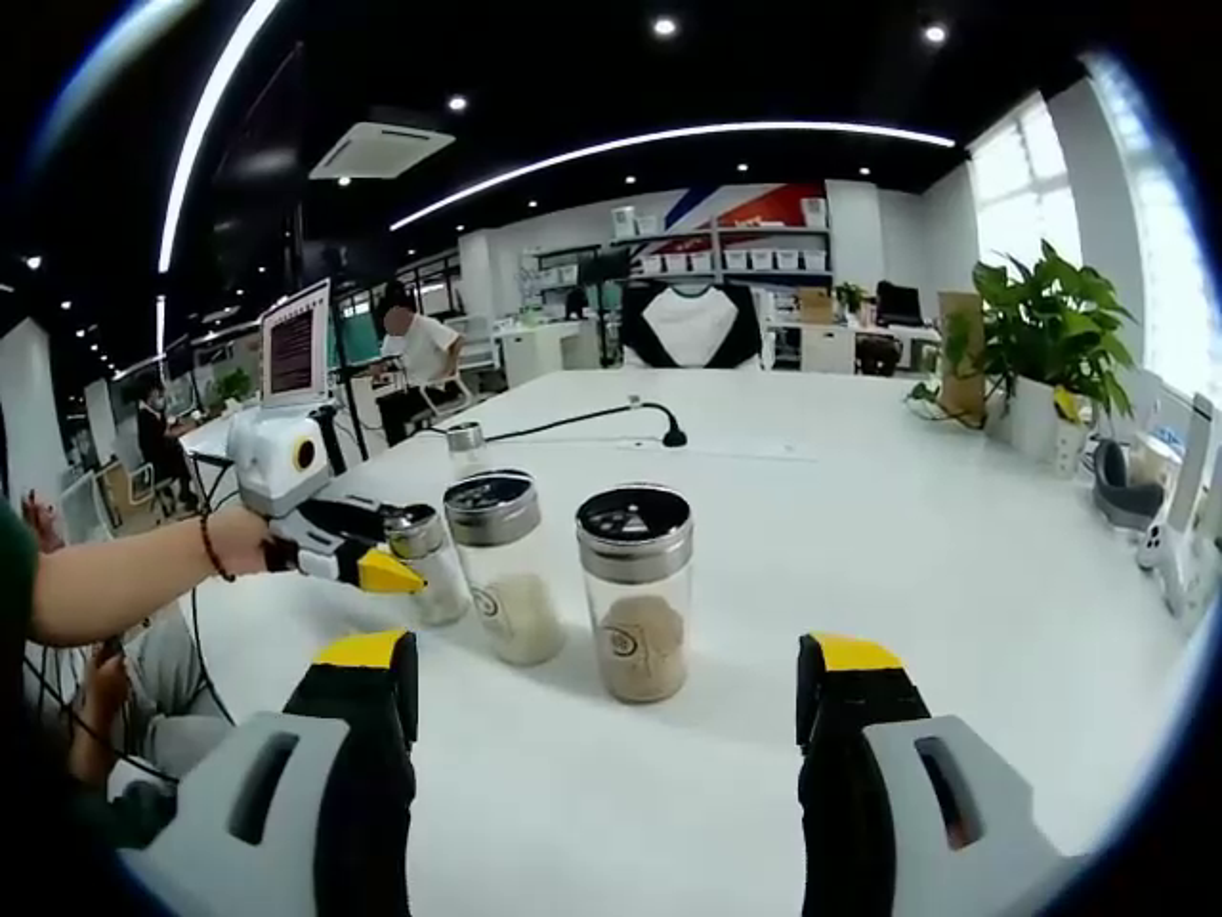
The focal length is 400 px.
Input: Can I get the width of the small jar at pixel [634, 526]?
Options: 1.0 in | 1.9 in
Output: 1.9 in
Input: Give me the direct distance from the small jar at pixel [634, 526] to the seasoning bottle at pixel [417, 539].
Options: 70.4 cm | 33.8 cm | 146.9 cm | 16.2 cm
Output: 16.2 cm
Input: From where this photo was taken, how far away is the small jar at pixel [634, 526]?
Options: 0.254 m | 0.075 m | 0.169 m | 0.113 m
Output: 0.169 m
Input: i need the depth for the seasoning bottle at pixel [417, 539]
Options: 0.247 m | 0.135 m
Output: 0.247 m
